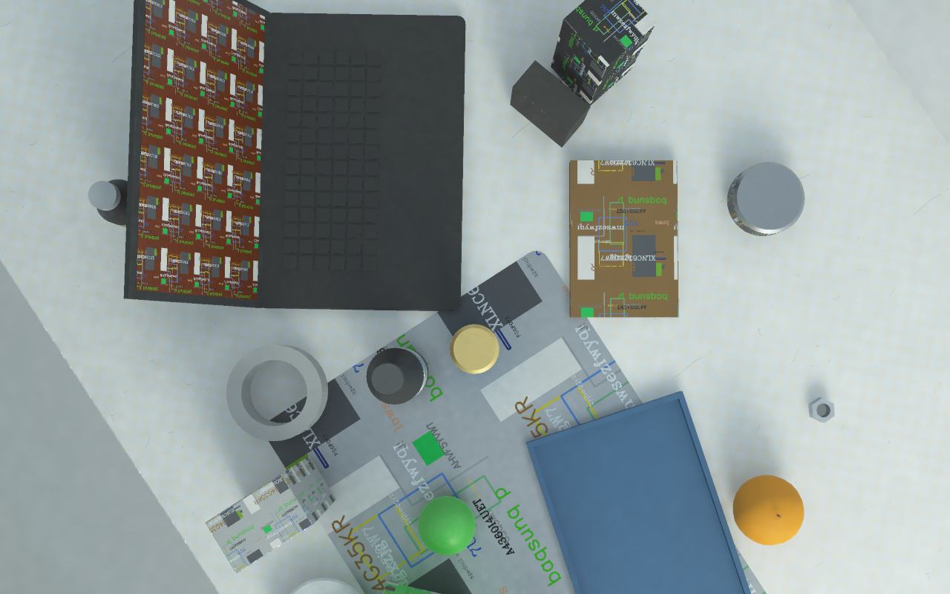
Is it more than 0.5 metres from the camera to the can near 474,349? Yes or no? Yes
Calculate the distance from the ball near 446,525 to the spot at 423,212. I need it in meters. Approximately 0.37 metres
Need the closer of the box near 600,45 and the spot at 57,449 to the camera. The box near 600,45
